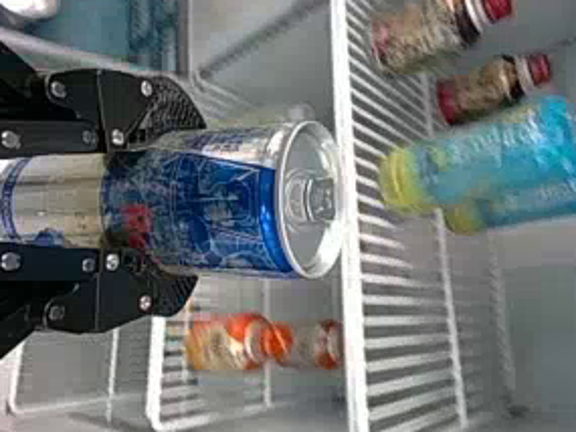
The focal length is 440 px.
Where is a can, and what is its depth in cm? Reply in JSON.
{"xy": [219, 200], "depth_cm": 15.1}
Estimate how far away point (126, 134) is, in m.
0.159
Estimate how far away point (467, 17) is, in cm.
38.2
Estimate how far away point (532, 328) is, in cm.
56.5
